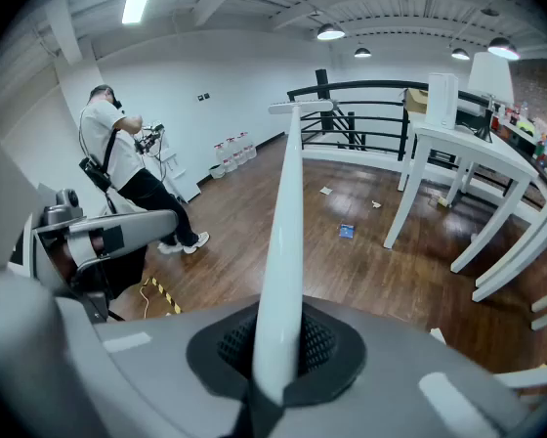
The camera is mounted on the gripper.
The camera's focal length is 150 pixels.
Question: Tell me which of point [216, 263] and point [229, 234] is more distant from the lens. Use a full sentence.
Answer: Seen from the camera, of point [216, 263] and point [229, 234] the further one is point [229, 234].

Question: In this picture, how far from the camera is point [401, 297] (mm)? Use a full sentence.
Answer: From the viewpoint of this photo, point [401, 297] is 590 mm away.

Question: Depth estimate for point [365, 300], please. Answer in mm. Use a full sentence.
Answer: The distance between the lens and point [365, 300] is 664 mm.

